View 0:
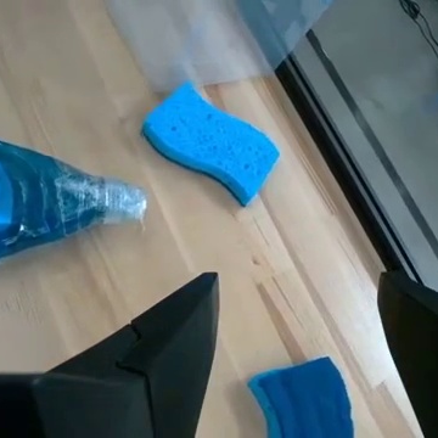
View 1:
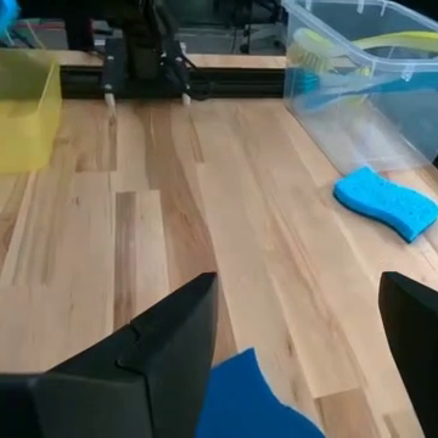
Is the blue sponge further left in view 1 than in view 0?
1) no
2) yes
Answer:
1) no
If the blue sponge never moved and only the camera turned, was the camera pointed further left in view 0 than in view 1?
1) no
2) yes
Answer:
1) no
